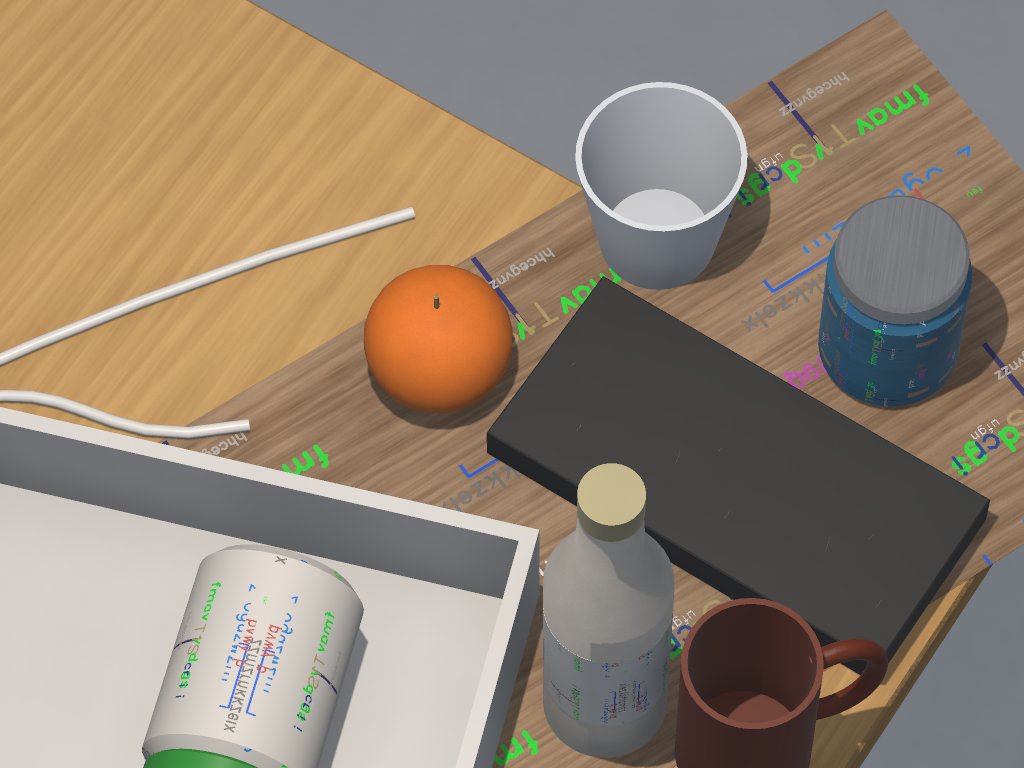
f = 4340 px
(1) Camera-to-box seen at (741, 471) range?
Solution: I'd estimate 2.13 meters.
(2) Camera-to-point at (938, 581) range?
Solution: I'd estimate 2.11 meters.
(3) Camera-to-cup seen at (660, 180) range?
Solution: I'd estimate 2.22 meters.
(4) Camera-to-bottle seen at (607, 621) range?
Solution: I'd estimate 1.95 meters.
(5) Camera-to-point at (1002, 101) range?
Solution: I'd estimate 3.27 meters.
